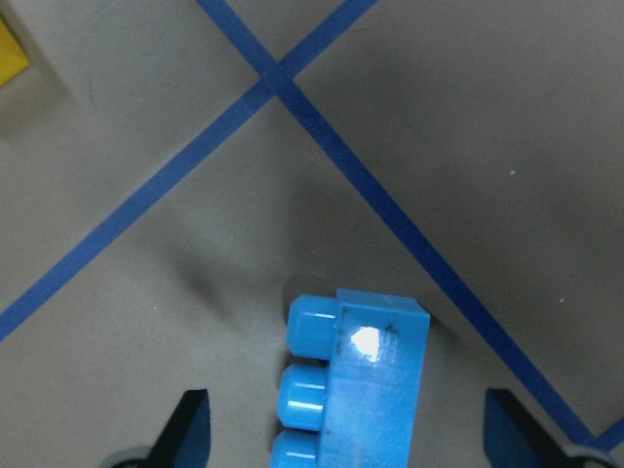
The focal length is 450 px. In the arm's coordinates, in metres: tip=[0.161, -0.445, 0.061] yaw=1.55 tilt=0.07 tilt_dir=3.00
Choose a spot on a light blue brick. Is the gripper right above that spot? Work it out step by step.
Light blue brick: at (355, 390)
Going straight down, the gripper lands at: (344, 373)
Gap right in the image ≈ 0.004 m
Gap up in the image ≈ -0.007 m
Image right, in the arm's axes = (cos(yaw), sin(yaw)) = (cos(1.55), sin(1.55)) = (0.021, 1.000)
Image up, in the arm's axes = (-sin(yaw), cos(yaw)) = (-1.000, 0.021)
Move = gap right × image right + gap up × image up = 0.004 × (0.021, 1.000) + (-0.007) × (-1.000, 0.021) = (0.007, 0.004) m
New position = tip + move = (0.161, -0.445) + (0.007, 0.004) = (0.168, -0.441) m
Length of the move = √(0.007² + 0.004²) = 0.008 m
Lined up (within 0.02 m)? 0.008 < 0.02, so yes
